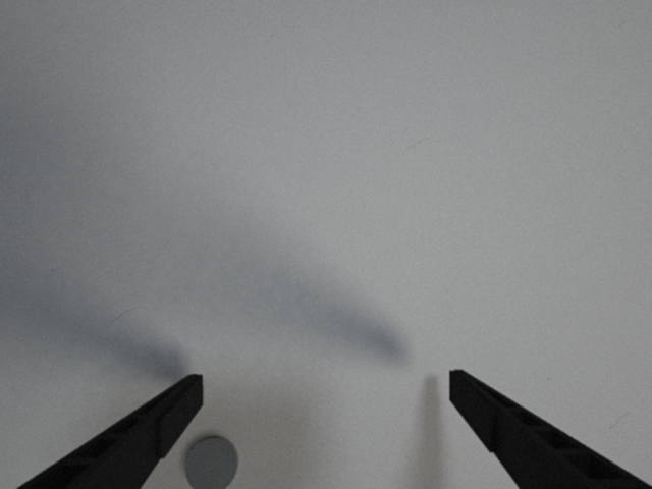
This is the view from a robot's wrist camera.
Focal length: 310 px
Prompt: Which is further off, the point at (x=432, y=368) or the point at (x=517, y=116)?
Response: I'd go with the point at (x=517, y=116).

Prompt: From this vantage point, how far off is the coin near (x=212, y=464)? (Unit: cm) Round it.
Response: It's 12 centimetres away.

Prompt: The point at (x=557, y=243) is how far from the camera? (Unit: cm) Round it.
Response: About 15 centimetres.

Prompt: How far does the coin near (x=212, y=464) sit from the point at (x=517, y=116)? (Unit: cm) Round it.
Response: About 21 centimetres apart.

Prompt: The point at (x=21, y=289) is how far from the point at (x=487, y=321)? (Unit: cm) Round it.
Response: Best guess: 19 centimetres.

